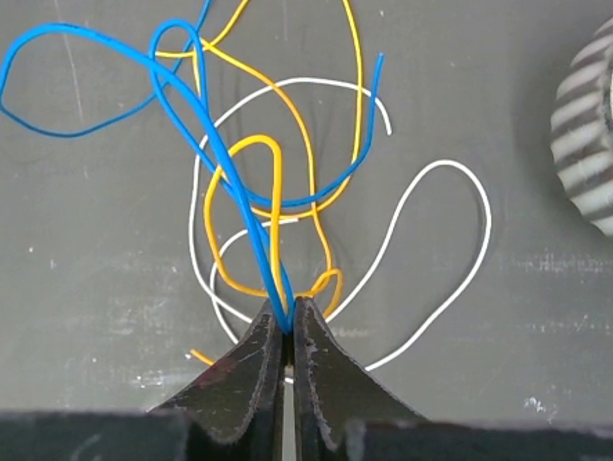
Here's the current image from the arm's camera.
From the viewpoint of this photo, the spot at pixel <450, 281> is 25.0 centimeters away.
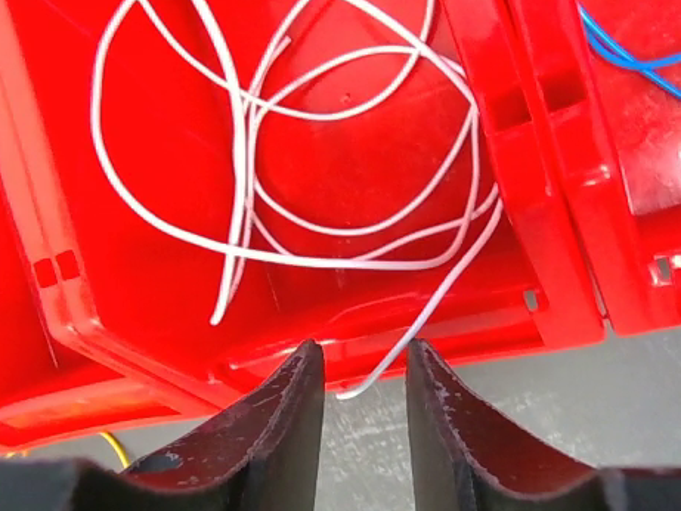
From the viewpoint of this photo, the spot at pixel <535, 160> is 10.3 centimeters away.
